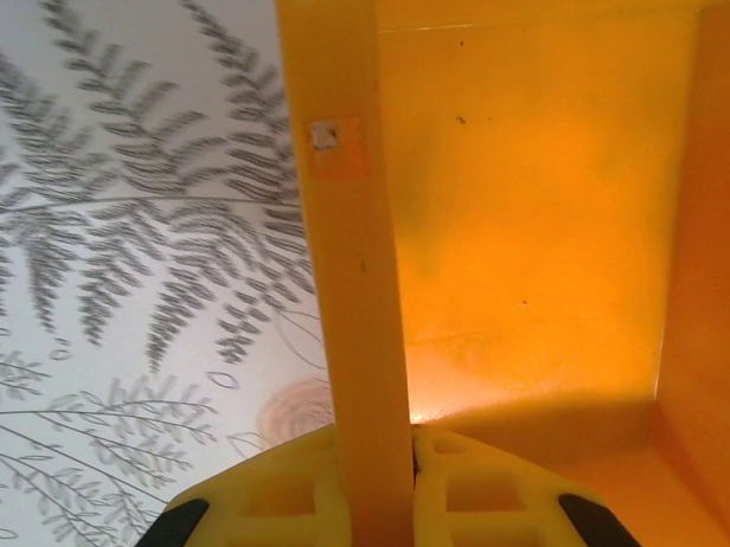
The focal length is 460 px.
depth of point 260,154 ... 12.5 centimetres.
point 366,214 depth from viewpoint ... 5.8 centimetres.
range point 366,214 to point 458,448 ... 4.5 centimetres.
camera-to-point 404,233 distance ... 13.4 centimetres.
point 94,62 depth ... 11.5 centimetres.
